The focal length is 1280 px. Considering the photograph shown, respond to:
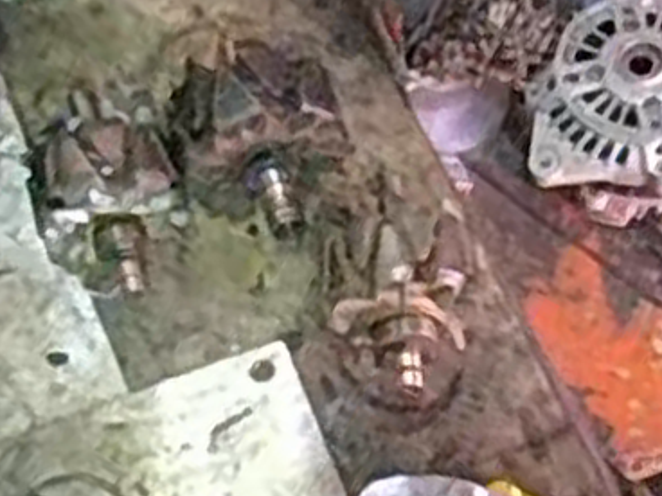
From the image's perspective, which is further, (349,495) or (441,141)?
(441,141)

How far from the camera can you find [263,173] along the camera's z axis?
0.770 m

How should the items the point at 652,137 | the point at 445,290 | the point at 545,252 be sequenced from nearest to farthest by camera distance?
the point at 445,290, the point at 652,137, the point at 545,252

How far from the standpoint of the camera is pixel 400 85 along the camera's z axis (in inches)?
33.95

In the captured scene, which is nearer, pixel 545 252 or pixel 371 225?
pixel 371 225

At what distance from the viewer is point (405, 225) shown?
73.2 centimetres

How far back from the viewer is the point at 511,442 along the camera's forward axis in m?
0.756

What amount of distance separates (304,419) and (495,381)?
11.7 cm

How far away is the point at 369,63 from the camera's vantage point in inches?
34.96

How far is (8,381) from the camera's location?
760mm

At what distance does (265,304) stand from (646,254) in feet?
0.947

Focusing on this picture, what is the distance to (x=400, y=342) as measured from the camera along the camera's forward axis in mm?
736

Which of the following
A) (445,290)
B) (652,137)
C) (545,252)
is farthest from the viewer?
(545,252)

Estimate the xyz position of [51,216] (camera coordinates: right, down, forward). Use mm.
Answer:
(-158, -18, 745)

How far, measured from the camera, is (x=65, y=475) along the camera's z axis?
0.730m

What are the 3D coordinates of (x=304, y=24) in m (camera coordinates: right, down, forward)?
(-0.018, -0.156, 0.903)

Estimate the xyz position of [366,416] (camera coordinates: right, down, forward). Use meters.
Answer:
(0.021, 0.099, 0.759)

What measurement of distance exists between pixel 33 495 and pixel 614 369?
1.267 feet

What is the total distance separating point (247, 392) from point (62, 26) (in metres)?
0.301

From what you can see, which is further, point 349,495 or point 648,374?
point 648,374

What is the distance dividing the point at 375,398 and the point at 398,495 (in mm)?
63

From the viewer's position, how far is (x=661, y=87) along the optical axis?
81.2cm

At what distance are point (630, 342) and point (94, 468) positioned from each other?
1.216 ft
